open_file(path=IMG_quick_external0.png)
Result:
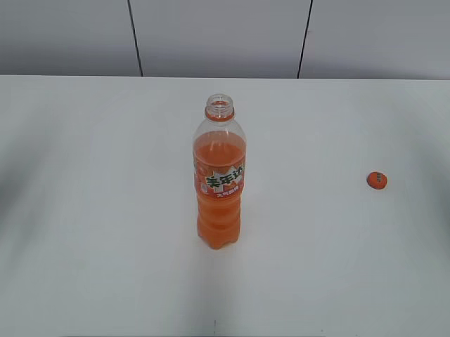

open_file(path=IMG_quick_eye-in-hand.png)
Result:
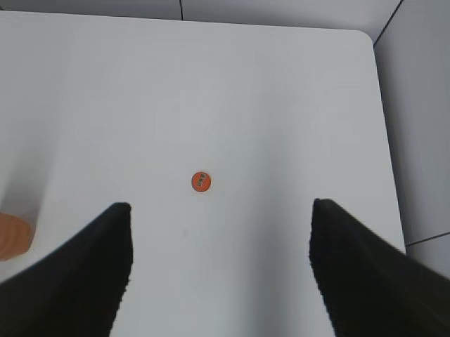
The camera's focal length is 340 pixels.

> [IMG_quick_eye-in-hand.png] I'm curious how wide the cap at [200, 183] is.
30 mm
